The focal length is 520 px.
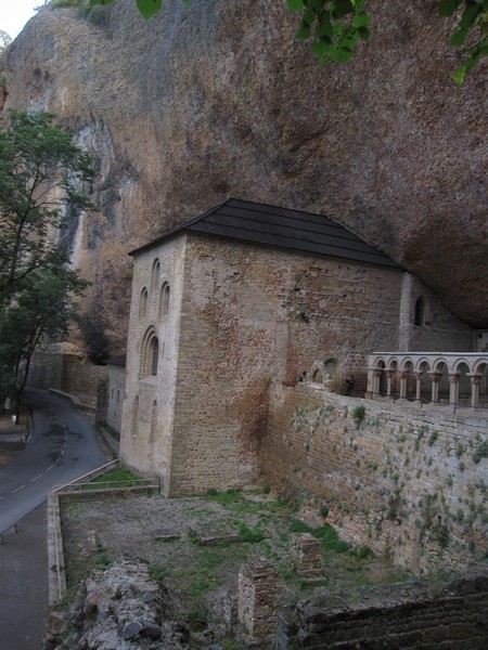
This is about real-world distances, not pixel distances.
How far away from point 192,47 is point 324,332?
38.5ft

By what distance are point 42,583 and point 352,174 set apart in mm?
14237

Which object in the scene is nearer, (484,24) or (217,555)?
(484,24)

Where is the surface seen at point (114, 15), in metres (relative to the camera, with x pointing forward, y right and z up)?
(28.50, -7.15, 17.07)

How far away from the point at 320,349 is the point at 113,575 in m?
11.8

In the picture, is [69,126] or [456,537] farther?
[69,126]

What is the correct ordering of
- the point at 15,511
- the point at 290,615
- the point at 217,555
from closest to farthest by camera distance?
1. the point at 290,615
2. the point at 217,555
3. the point at 15,511

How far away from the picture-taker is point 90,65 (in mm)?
29938

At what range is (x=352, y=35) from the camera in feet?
16.2

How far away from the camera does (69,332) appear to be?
125 ft

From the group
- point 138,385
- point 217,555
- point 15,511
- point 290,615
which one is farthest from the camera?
point 138,385

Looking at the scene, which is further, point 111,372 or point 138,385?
point 111,372

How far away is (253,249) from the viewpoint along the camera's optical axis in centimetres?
1639

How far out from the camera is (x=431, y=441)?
956 centimetres

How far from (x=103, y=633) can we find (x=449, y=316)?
1715 centimetres

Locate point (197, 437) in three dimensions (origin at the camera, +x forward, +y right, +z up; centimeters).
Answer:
(1558, -139, -338)

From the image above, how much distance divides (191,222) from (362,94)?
6056mm

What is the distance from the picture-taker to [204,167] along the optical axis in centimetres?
2111

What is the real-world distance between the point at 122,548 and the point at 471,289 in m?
13.4

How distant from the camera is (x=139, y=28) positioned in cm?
2525

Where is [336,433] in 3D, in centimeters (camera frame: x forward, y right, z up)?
(1259, 226, -266)

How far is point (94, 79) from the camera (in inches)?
1166

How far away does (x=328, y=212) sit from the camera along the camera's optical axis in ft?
62.1
